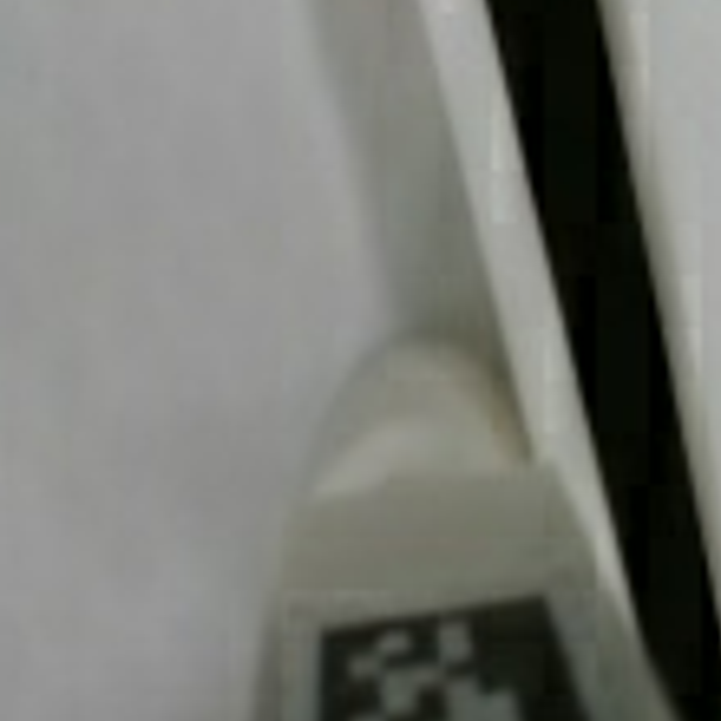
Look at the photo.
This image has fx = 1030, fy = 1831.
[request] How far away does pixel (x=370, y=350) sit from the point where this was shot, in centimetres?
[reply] Looks like 14.8 cm.
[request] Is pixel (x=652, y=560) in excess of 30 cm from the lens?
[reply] no
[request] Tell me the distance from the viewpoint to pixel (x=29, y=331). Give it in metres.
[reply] It's 0.153 m away.
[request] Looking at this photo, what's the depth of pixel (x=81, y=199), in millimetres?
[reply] About 149 mm.
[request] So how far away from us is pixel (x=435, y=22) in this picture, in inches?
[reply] Maybe 5.6 in.
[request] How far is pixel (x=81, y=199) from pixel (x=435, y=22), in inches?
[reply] About 2.0 in, straight-line.
